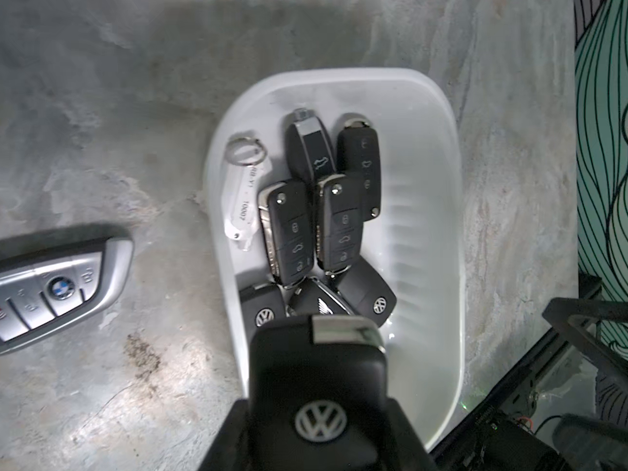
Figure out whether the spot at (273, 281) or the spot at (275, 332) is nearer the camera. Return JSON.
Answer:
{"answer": "spot at (275, 332)"}
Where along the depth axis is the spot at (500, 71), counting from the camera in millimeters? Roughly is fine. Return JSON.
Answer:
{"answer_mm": 326}
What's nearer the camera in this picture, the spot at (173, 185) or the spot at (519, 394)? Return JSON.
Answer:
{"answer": "spot at (173, 185)"}
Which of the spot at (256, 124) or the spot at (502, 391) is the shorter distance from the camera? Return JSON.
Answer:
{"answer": "spot at (256, 124)"}
